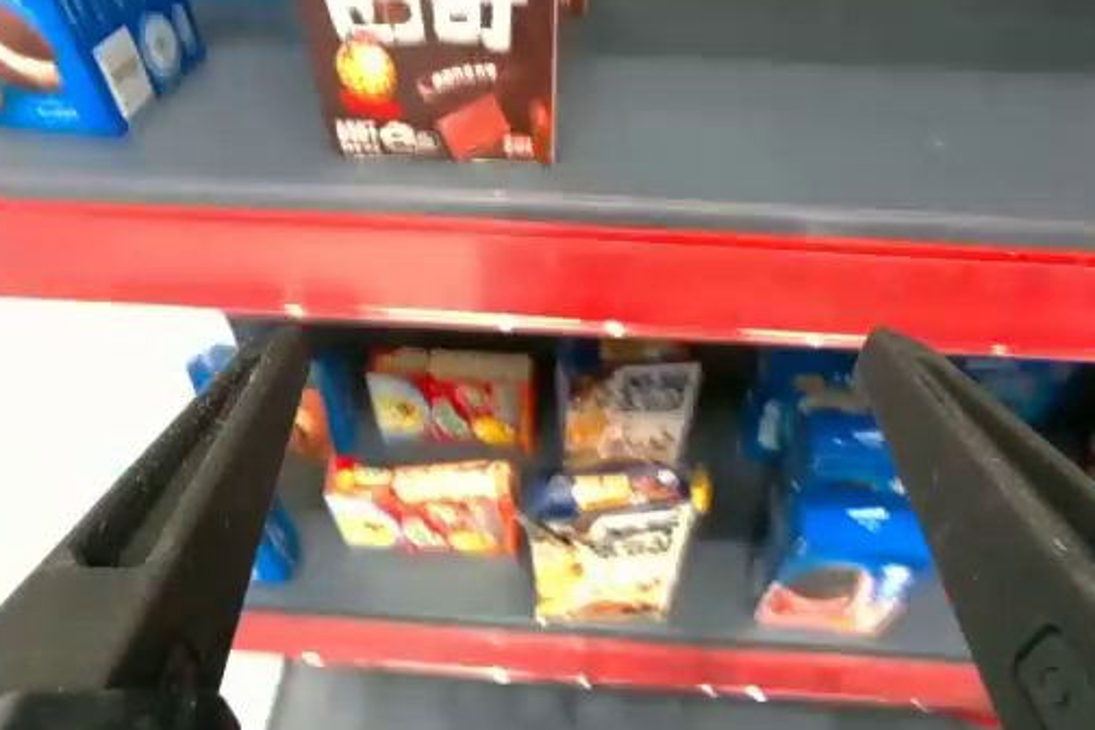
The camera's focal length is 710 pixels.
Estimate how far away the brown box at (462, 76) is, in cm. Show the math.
Real size ≈ 8.6 cm
Opposite edges: (313, 76), (555, 76)
Size in the image = 555 - 313 = 242 px
Distance from the camera = focal length · real size / size in the image = 710 · 8.6 / 242 = 25.2 cm
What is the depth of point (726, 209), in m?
0.250
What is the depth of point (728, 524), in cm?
59.9
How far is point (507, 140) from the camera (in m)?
0.262
